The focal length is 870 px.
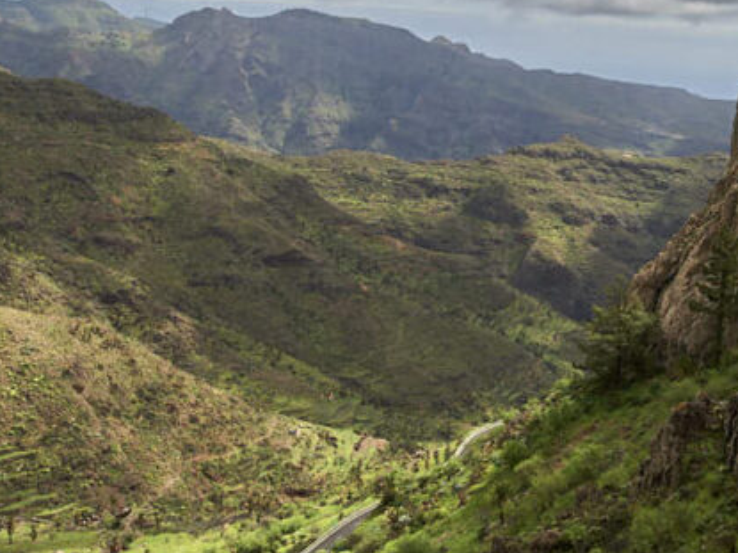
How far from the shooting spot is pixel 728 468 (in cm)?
5583

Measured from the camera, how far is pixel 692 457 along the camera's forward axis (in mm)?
59877

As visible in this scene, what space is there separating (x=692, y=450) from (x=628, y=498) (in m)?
6.40

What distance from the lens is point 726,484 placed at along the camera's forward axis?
55.1 meters

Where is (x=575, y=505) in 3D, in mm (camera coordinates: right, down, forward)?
(16494, 17750, 69164)

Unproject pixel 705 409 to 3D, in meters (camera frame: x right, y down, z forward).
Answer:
(24.49, 9.64, 61.70)

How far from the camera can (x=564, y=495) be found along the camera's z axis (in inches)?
2889

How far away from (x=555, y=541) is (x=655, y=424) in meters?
20.7

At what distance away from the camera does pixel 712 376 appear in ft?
252

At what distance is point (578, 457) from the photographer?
7784 centimetres

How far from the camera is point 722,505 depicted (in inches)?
2122

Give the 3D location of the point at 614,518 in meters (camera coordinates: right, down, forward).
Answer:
(17.41, 16.72, 61.35)

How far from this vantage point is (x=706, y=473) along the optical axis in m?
57.9

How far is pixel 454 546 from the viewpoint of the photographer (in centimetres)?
7664
